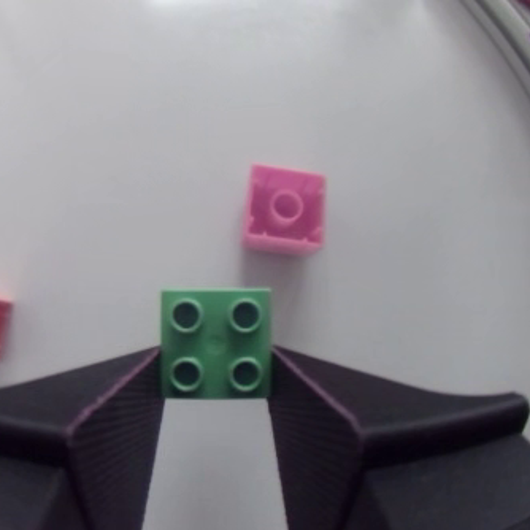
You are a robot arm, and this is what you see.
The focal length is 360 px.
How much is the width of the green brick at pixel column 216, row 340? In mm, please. 29 mm
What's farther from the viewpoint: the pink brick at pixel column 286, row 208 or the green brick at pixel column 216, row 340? the pink brick
